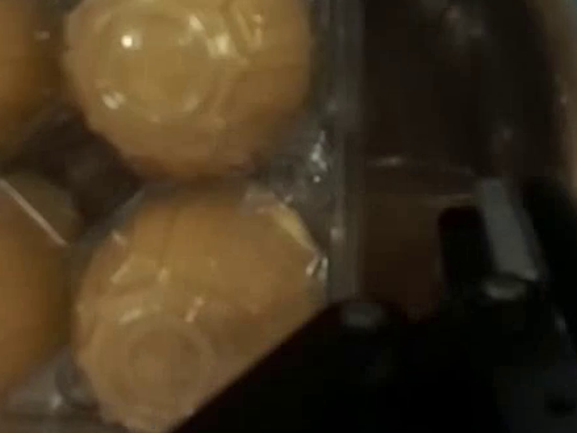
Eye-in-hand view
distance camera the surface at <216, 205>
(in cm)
15.6
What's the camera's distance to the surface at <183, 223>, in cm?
15.4
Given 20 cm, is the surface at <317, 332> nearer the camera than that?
yes
